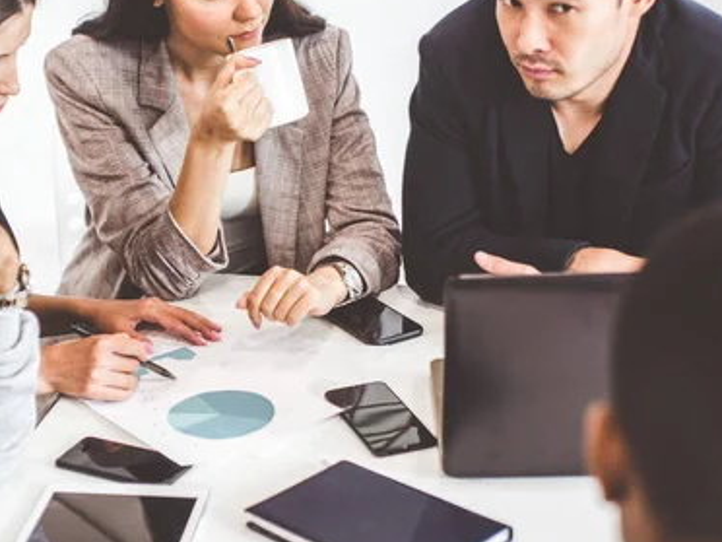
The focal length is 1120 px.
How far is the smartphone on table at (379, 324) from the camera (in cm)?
145.0
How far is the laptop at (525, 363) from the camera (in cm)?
106.9
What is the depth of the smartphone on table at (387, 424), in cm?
120.6
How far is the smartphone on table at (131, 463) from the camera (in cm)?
115.7
